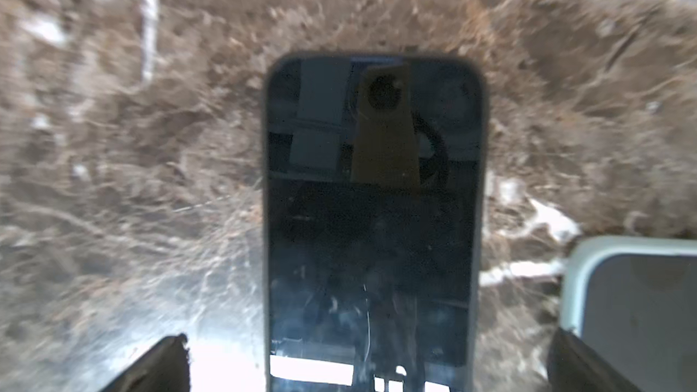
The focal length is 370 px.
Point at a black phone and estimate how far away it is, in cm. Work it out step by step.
Position in the image: (371, 252)
Endpoints: (264, 263), (479, 263)
Size in pixels = 479 − 264 = 215 px
Physical size ≈ 7.7 cm
Distance from the camera = focal length × physical size ÷ size in pixels = 370 × 7.7 ÷ 215 = 13.3 cm
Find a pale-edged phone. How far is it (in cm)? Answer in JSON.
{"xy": [683, 331], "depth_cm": 12.4}
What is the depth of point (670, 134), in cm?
12.7
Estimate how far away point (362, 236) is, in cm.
13.0
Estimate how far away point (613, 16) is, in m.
0.12
